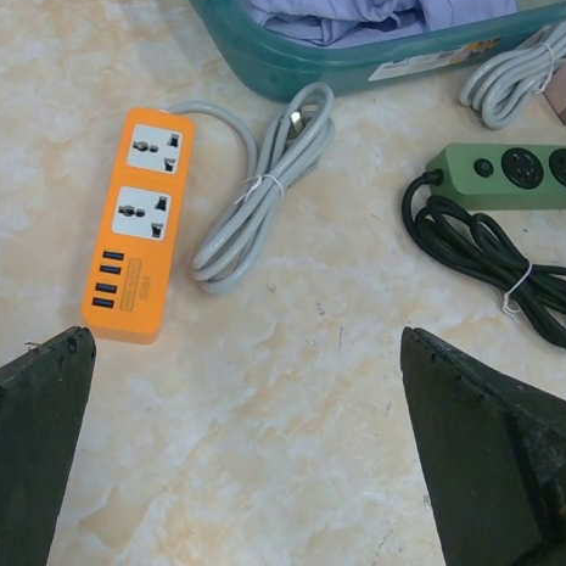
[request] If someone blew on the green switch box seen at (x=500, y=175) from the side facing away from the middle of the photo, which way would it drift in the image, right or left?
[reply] left
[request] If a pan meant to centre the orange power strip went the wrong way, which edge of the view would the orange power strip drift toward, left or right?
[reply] left
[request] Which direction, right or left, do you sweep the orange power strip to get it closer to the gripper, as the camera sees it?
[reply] right
